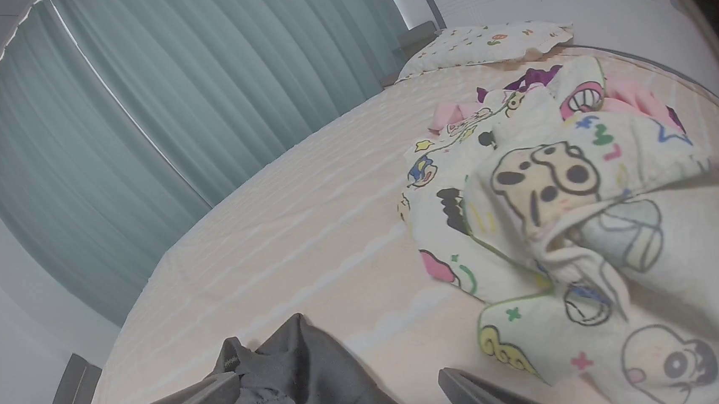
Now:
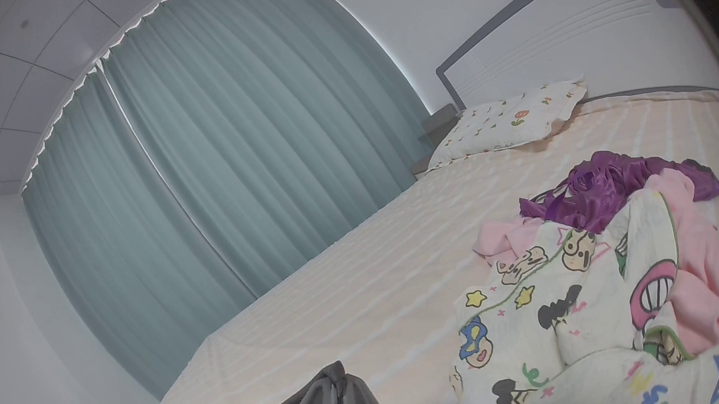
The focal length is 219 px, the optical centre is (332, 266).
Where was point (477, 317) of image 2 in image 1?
[424, 156]
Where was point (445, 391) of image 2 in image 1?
[393, 223]
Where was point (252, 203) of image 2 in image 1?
[207, 108]
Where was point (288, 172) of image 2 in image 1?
[247, 75]
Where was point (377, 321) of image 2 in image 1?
[332, 189]
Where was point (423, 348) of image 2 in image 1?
[374, 198]
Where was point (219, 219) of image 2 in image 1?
[170, 128]
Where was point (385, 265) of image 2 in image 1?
[343, 151]
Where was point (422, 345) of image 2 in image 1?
[373, 196]
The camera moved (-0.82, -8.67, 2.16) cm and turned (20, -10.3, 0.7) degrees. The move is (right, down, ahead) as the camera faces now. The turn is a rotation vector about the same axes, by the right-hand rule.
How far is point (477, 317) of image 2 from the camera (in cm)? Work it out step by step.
In image 1: (424, 156)
Lens distortion: too large to triangulate
Estimated depth ≈ 17.5 cm
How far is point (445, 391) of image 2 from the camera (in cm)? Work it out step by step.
In image 1: (393, 223)
Lens distortion: too large to triangulate
Estimated depth ≈ 17.1 cm
